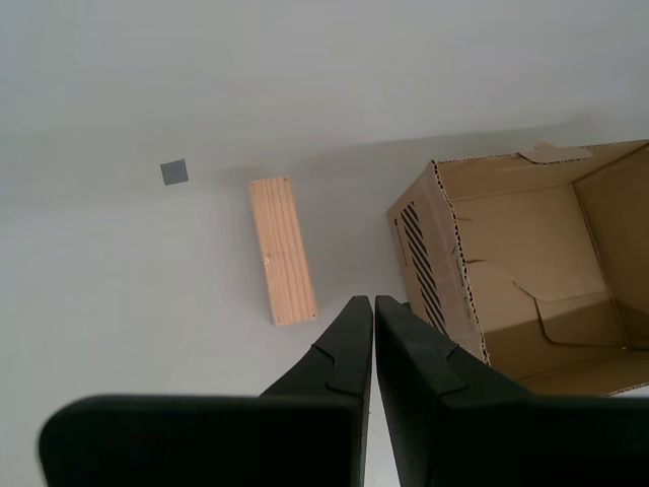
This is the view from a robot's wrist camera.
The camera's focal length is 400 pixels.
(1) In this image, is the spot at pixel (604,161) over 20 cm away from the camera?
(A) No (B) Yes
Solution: (B) Yes
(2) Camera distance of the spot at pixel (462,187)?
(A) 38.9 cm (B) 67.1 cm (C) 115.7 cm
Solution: (A) 38.9 cm
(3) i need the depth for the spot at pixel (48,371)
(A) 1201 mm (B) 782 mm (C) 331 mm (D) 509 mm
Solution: (C) 331 mm
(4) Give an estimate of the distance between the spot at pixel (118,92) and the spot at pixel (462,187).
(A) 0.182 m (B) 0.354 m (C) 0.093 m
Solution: (B) 0.354 m
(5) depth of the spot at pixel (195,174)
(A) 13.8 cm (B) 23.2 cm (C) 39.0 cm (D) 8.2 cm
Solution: (C) 39.0 cm
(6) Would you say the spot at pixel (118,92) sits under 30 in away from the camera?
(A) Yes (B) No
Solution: (A) Yes
